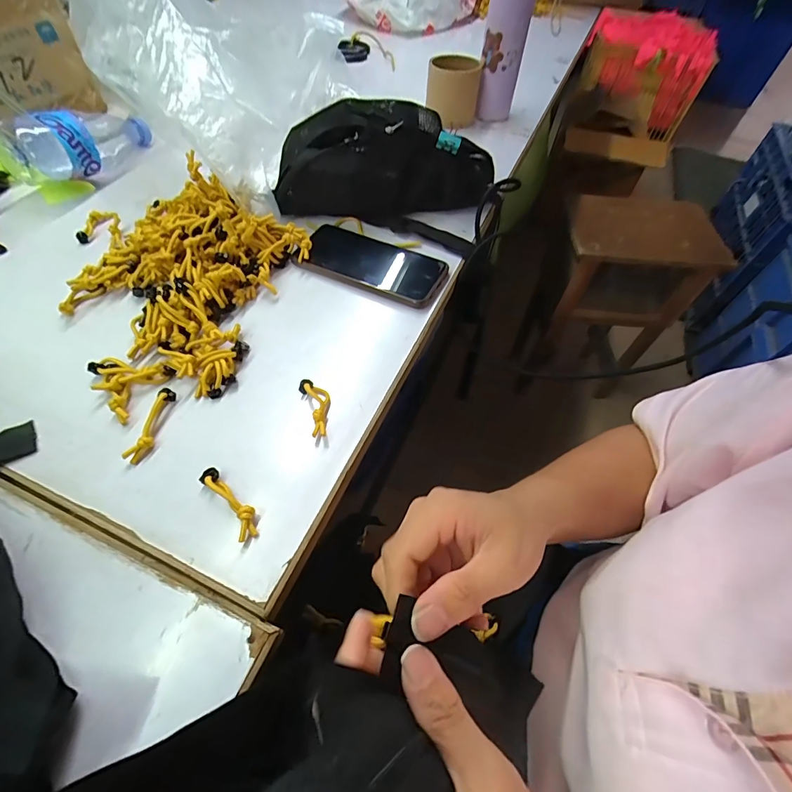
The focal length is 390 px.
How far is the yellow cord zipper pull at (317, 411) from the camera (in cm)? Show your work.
Opposite edges: (307, 379), (324, 437)
True size across the line of sight ≈ 5.1 cm
Apparent size = √((324 - 307)² + (437 - 379)²) = 60 px
Depth = focal length × true size / apparent size = 390 × 5.1 / 60 = 33.1 cm
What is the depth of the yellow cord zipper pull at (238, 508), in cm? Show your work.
Opposite edges: (209, 467), (255, 538)
True size across the line of sight ≈ 5.9 cm
Apparent size = √((255 - 209)² + (538 - 467)²) = 85 px
Depth = focal length × true size / apparent size = 390 × 5.9 / 85 = 27.1 cm
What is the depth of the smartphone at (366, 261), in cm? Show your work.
Opposite edges: (310, 240), (441, 284)
True size across the line of sight ≈ 15.3 cm
Apparent size = √((441 - 310)² + (284 - 240)²) = 138 px
Depth = focal length × true size / apparent size = 390 × 15.3 / 138 = 43.2 cm
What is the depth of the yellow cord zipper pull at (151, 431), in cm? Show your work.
Opposite edges: (173, 391), (130, 463)
True size across the line of sight ≈ 6.7 cm
Apparent size = √((173 - 130)² + (463 - 391)²) = 84 px
Depth = focal length × true size / apparent size = 390 × 6.7 / 84 = 31.1 cm
